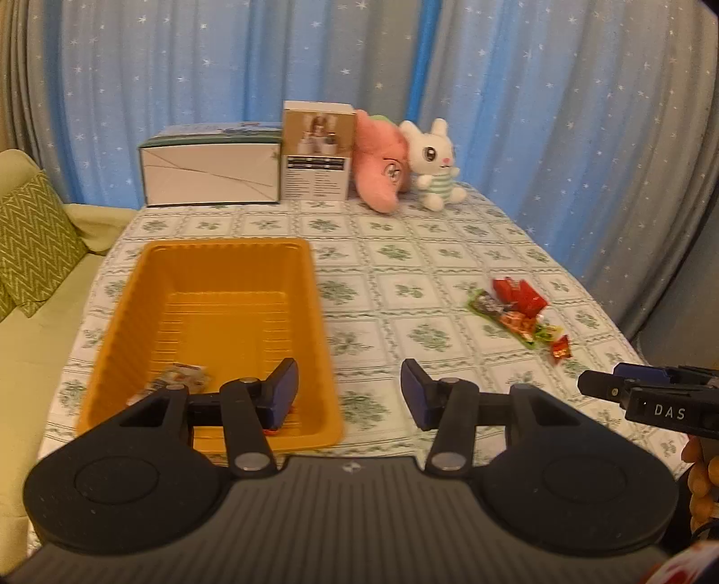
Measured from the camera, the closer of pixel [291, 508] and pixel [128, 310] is pixel [291, 508].
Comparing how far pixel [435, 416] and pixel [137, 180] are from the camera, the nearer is pixel [435, 416].
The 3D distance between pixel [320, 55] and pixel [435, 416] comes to 896 millimetres.
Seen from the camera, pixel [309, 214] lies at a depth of 600 millimetres.
